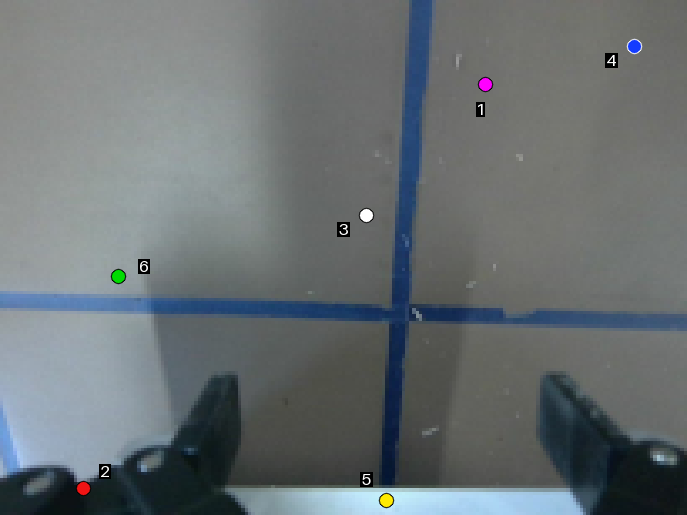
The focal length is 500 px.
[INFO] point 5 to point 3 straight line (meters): 0.14
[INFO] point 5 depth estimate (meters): 0.24
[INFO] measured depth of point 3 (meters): 0.25
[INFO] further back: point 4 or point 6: point 6
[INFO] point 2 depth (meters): 0.10
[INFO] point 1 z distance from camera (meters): 0.23
